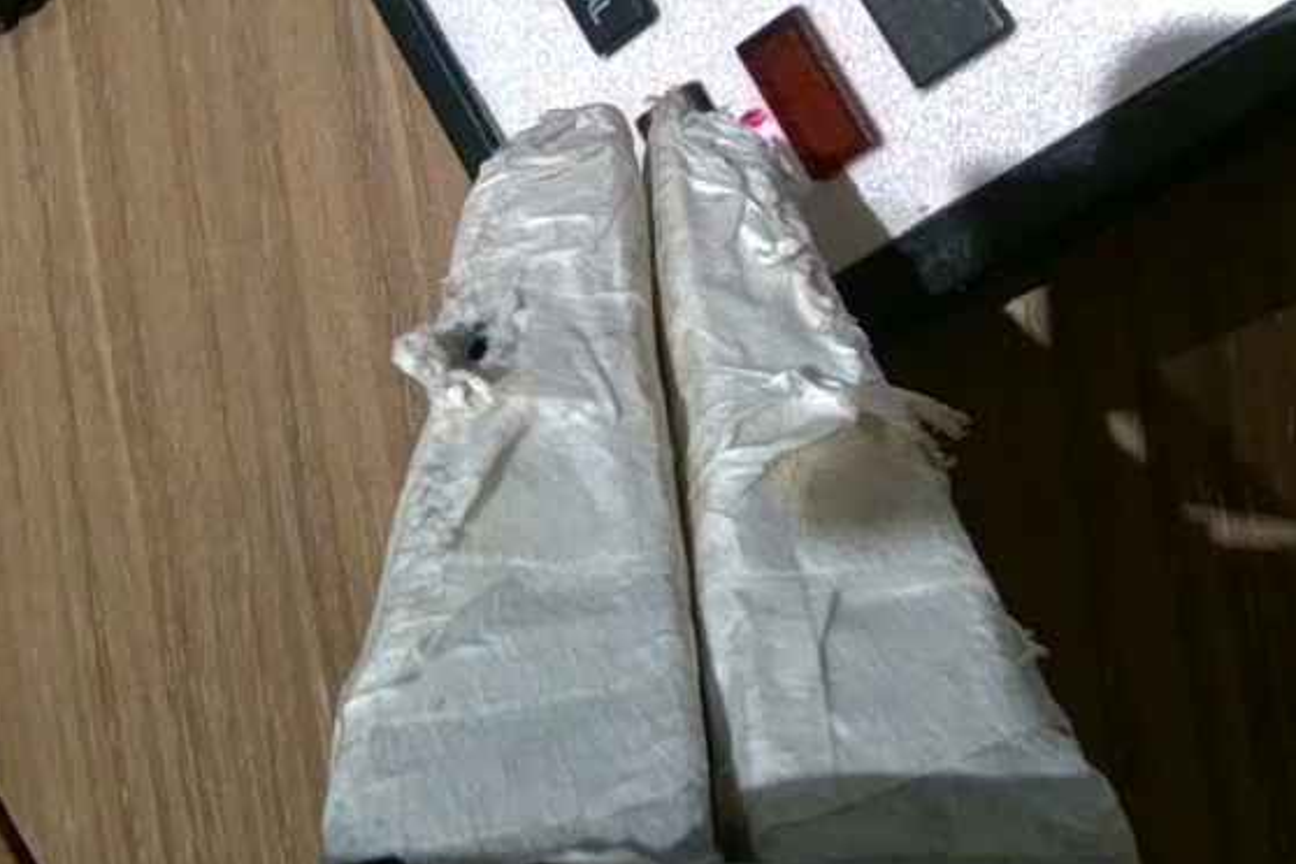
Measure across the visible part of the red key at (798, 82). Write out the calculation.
True size ≈ 1.5 cm
Edge pixels: (765, 27), (847, 165)
Size in the image = √((847 - 765)² + (165 - 27)²) = 161 px
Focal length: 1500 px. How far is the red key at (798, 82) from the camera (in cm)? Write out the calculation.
Depth = focal length · true size / size in the image = 1500 · 1.5 / 161 = 14.0 cm
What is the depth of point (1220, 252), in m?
0.15
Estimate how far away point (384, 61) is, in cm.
19.7
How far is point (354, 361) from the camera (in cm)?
20.2
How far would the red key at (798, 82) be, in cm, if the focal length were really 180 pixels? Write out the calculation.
Depth = focal length · true size / size in the image = 180 · 1.5 / 161 = 1.7 cm
